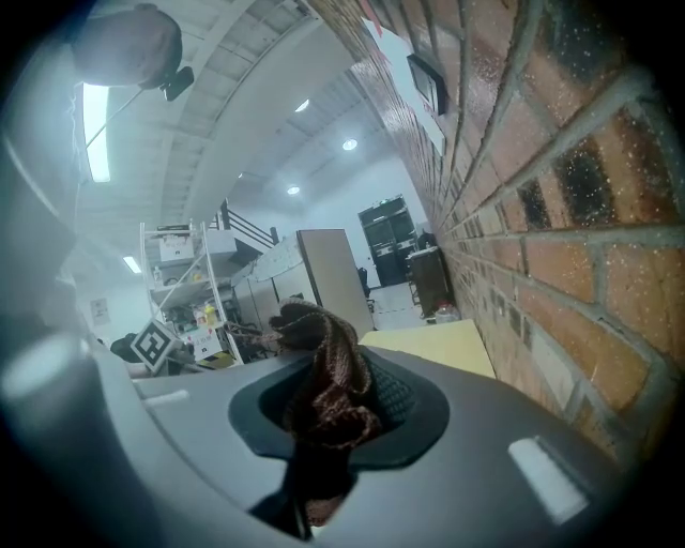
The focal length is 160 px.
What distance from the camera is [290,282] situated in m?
2.209

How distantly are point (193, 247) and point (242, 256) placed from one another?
323.9 cm

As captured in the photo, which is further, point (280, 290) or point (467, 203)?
point (280, 290)

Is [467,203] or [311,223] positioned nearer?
[467,203]

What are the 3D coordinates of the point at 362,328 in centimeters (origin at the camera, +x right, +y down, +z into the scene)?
(28.5, 92.4, 236.4)

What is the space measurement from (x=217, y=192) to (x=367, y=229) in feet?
15.461

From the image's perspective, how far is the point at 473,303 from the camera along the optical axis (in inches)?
22.28

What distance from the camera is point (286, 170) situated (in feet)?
16.660

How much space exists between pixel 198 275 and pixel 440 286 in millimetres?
2818

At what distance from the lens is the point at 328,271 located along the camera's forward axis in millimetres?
2169

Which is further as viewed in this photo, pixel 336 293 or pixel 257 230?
pixel 257 230

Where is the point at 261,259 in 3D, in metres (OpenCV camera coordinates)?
(-1.406, -0.135, 2.603)

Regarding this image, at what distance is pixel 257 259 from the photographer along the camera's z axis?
2.703 m

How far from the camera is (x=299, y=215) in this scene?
613.9 centimetres

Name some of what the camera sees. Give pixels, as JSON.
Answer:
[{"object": "brown cloth", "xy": [325, 384]}]

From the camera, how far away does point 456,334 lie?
61.3 cm

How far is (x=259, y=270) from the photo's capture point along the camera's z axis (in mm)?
2704

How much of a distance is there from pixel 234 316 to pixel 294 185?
500.2 cm
